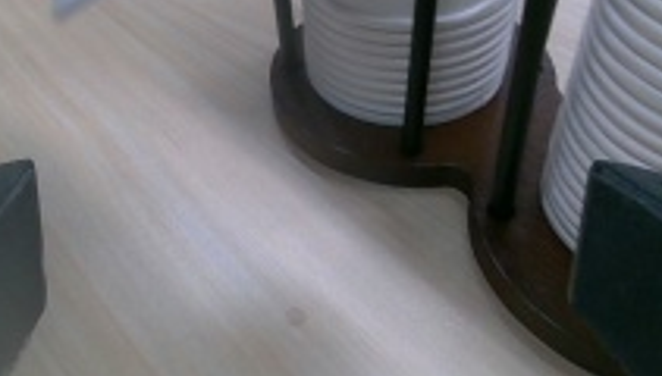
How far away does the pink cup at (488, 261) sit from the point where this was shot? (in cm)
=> I don't see a pink cup.
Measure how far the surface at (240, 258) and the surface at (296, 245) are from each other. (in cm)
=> 1.9 cm
